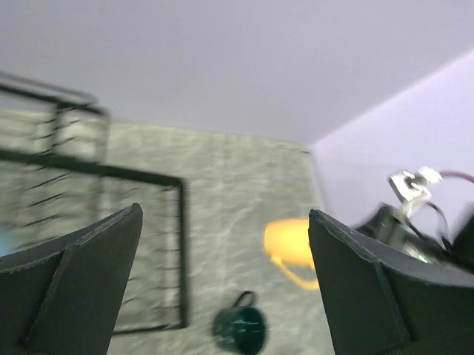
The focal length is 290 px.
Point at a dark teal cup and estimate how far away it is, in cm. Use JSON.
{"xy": [240, 330], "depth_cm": 59.7}
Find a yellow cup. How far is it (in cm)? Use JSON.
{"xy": [290, 240], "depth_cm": 44.6}
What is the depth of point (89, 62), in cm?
47.6
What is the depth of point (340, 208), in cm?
94.0
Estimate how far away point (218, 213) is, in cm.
70.8
